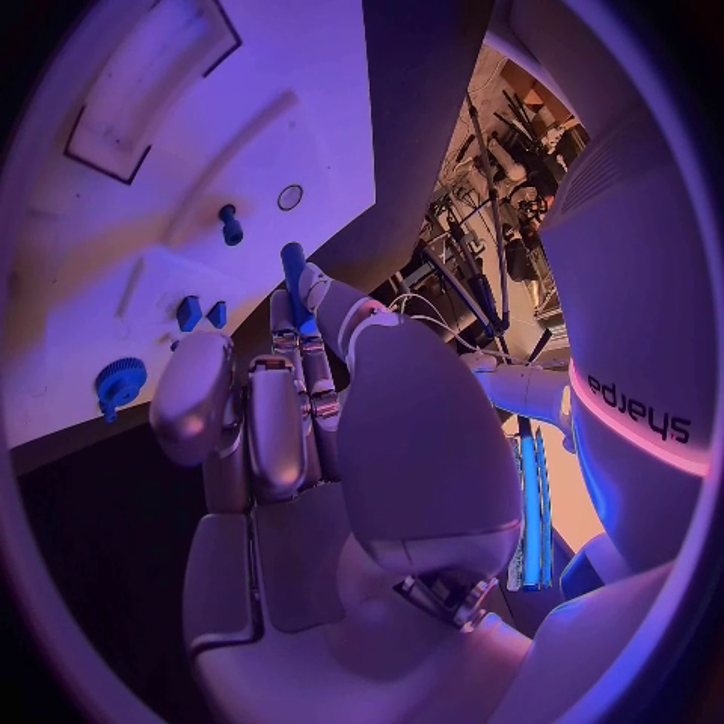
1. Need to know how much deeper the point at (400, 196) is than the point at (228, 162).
Something like 17.0 cm.
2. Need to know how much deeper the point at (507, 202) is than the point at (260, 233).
Something like 178.3 cm.
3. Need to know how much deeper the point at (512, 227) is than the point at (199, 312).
Something like 184.6 cm.
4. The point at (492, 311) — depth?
About 61.3 cm from the camera.
